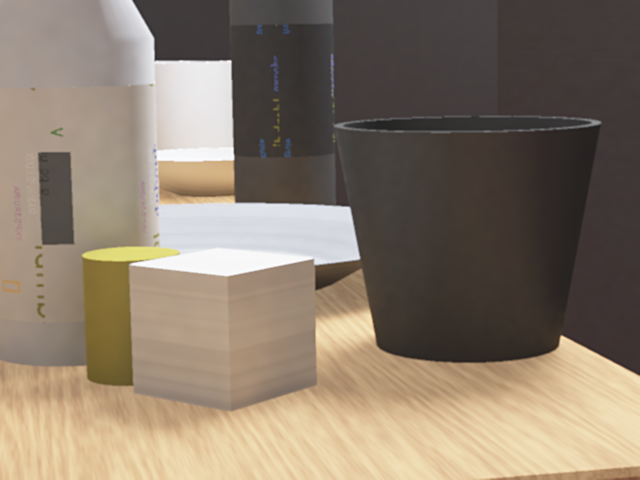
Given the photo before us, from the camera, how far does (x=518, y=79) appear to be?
1584 mm

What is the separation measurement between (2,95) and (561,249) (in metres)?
0.192

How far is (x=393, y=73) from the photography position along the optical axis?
3.773m

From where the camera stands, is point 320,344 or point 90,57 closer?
point 90,57

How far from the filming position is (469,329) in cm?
48.9

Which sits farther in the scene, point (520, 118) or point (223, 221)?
point (223, 221)

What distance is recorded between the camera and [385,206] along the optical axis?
488 millimetres

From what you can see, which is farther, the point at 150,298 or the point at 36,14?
the point at 36,14

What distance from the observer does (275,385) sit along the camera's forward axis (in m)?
0.449

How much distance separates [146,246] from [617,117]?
0.894 m

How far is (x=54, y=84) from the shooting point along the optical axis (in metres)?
0.485

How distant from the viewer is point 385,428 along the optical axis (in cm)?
41.2

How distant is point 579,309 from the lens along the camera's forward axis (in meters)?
1.444

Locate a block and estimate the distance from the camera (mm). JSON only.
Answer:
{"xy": [223, 327], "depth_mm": 432}

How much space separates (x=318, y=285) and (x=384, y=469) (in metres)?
0.258

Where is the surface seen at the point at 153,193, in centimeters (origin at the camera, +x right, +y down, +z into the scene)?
(-5.7, -1.6, 51.3)

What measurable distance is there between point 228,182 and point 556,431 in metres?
0.618

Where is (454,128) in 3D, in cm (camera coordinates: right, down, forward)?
(5.0, -4.2, 55.5)
